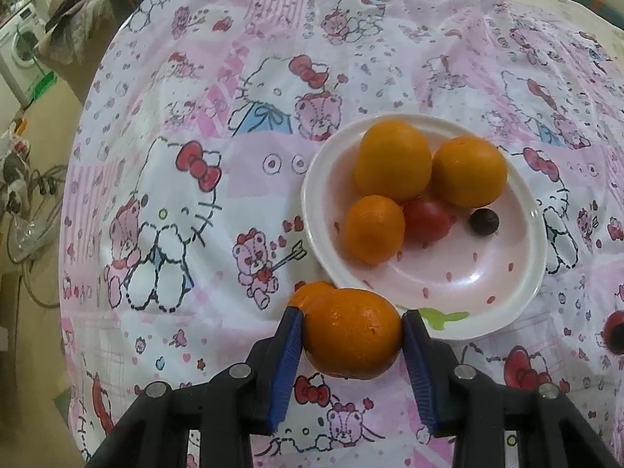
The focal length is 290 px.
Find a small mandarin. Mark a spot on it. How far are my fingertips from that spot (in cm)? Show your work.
Where the fingertips would meet: pixel (350, 318), depth: about 13.1 cm
Small mandarin: pixel (373, 228), depth: about 17.7 cm
Forward = object depth - fingertip depth = 17.7 - 13.1 = 4.6 cm
Right of the fingertips: about 1.4 cm
Down from the fingertips: about -4.3 cm
Straight-line distance = sqrt(forward^2 + right^2 + down^2) = sqrt(4.6^2 + 1.4^2 + (-4.3)^2) = 6.5 cm
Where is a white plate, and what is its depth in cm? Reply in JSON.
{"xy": [501, 313], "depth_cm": 17.4}
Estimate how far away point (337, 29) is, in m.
0.318
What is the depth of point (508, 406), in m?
0.064
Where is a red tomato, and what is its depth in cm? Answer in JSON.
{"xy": [428, 219], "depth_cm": 19.8}
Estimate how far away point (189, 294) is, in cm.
16.3
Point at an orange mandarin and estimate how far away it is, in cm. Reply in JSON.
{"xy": [352, 339], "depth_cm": 10.4}
